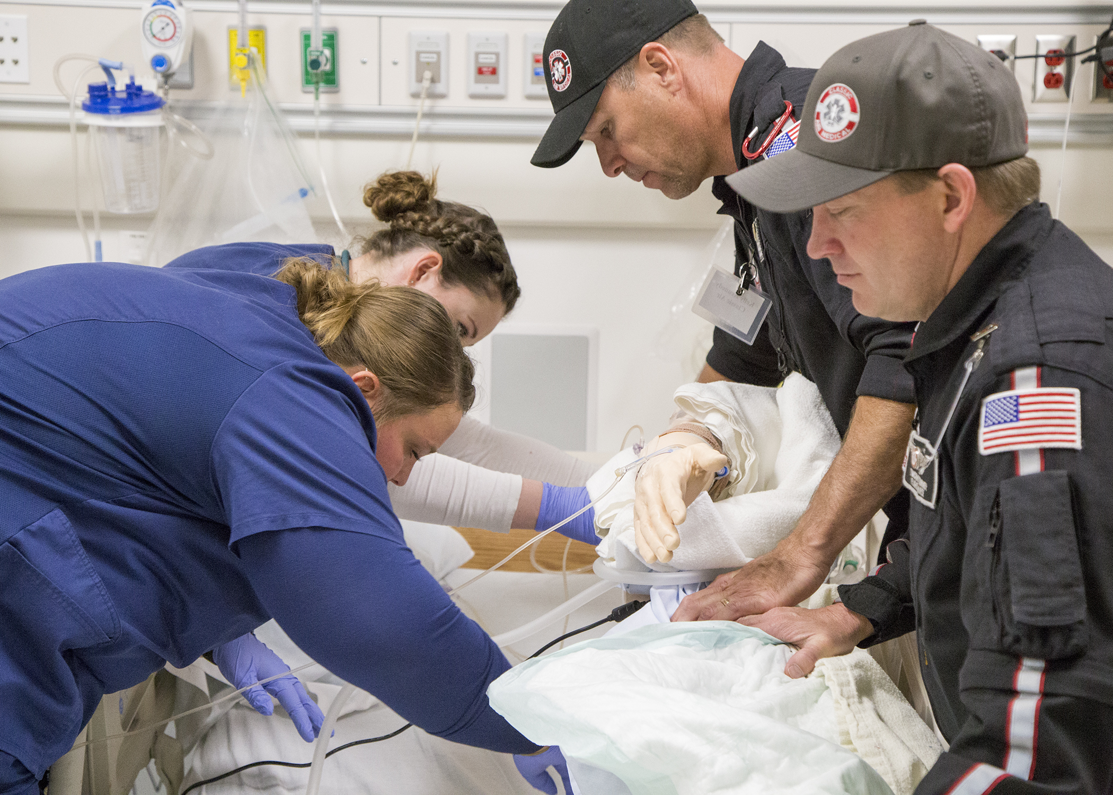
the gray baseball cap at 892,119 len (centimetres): 26
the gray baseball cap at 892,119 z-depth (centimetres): 119
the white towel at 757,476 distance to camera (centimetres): 171
